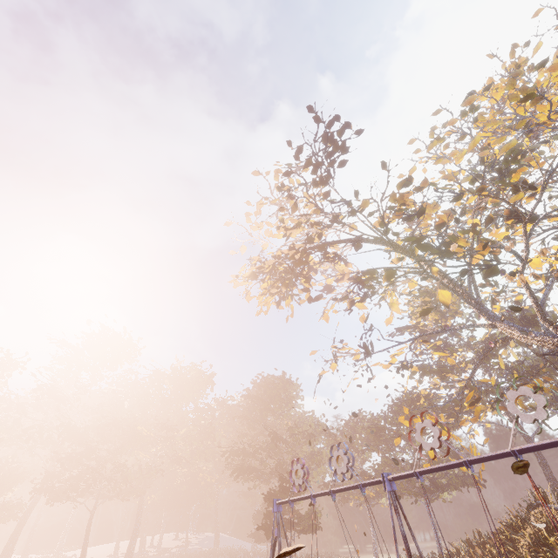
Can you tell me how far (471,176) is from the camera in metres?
19.5

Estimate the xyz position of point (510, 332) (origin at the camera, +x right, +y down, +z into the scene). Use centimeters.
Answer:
(1319, 306, 1590)

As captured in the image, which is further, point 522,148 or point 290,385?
point 290,385

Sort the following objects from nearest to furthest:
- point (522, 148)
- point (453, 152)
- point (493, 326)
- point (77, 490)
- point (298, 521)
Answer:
1. point (453, 152)
2. point (493, 326)
3. point (522, 148)
4. point (298, 521)
5. point (77, 490)

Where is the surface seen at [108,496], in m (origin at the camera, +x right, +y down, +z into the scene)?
(-29.76, 37.99, 48.72)

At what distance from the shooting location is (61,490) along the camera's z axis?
42.3 meters

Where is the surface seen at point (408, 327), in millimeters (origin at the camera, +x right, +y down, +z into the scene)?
(20158, 7534, 43438)

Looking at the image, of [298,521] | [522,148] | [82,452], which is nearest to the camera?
[522,148]

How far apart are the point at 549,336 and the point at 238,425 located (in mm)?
75863

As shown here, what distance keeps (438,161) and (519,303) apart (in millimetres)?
22908

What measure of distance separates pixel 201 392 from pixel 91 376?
78.7 feet

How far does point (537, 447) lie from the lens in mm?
5684

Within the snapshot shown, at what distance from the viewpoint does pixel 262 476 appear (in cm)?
4428

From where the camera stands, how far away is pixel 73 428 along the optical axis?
47625 mm

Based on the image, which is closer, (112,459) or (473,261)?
(473,261)

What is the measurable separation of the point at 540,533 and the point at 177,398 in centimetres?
6241

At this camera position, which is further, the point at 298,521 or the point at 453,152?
the point at 298,521

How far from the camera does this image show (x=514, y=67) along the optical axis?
1024 inches

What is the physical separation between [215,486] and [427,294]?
6705cm

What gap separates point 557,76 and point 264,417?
5615 cm

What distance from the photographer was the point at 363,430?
2010 inches

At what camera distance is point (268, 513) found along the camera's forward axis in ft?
104

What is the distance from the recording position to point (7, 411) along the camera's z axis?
160 feet
